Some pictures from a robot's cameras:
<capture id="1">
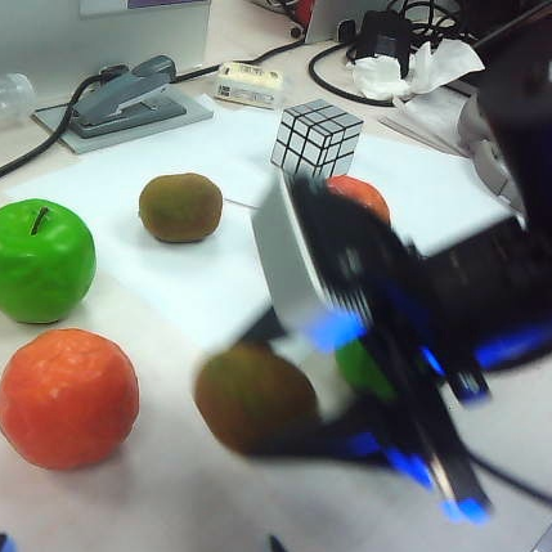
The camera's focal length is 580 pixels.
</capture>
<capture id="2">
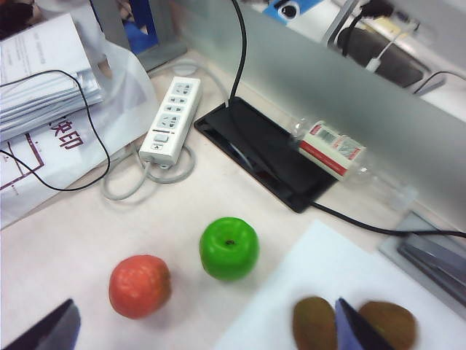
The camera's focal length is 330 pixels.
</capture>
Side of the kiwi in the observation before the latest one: left.
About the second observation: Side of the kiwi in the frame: right.
